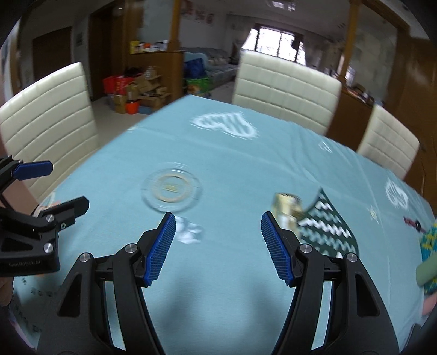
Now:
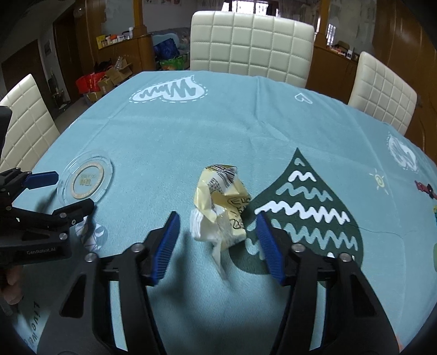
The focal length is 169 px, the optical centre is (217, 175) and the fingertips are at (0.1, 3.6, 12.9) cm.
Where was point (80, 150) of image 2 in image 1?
[156, 159]
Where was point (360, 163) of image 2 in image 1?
[361, 201]
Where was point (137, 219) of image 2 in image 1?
[229, 224]
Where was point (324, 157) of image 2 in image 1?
[337, 195]
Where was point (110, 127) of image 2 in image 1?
[181, 145]
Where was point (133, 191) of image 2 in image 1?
[221, 203]
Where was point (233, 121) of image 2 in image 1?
[282, 163]
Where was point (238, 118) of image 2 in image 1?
[284, 160]
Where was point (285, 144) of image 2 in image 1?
[314, 184]
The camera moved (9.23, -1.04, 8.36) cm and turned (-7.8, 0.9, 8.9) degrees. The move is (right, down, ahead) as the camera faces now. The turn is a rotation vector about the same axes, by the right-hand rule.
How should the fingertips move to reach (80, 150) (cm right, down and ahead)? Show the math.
Match in image 1: (156, 159)
Lens distortion: too large to triangulate
Depth by eye ≈ 20.0 cm
Right of the camera ≈ -22.0 cm
Down from the camera ≈ -4.0 cm
Offset = (right, down, depth) - fingertips = (-22.0, -4.0, 20.0) - (0.1, 3.6, 12.9) = (-22.1, -7.6, 7.1) cm
If I closed now, would that point be between the fingertips? no
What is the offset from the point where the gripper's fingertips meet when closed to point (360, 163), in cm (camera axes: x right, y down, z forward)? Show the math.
Match in image 1: (361, 201)
Lens distortion: too large to triangulate
Depth by eye ≈ 19.3 cm
Right of the camera ≈ 22.2 cm
Down from the camera ≈ -1.8 cm
Offset = (right, down, depth) - fingertips = (22.2, -1.8, 19.3) - (0.1, 3.6, 12.9) = (22.1, -5.4, 6.4) cm
If I closed now, would that point be between the fingertips? no
